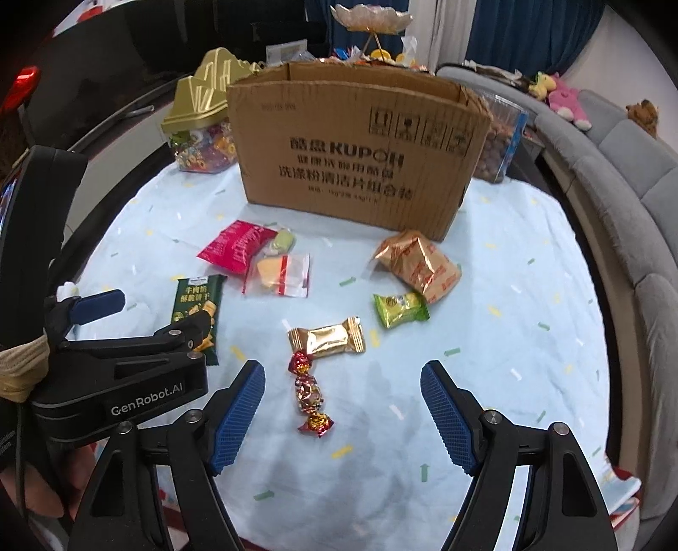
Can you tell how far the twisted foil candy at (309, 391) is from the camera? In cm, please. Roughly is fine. 17 centimeters
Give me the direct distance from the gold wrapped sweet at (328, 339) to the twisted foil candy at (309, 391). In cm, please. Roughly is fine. 5 centimeters
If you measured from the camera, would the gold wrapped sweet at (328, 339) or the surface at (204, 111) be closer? the gold wrapped sweet at (328, 339)
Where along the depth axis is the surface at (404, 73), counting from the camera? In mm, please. 230 millimeters
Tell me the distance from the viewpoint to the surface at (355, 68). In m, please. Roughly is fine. 0.24 meters
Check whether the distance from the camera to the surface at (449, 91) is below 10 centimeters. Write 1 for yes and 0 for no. 0
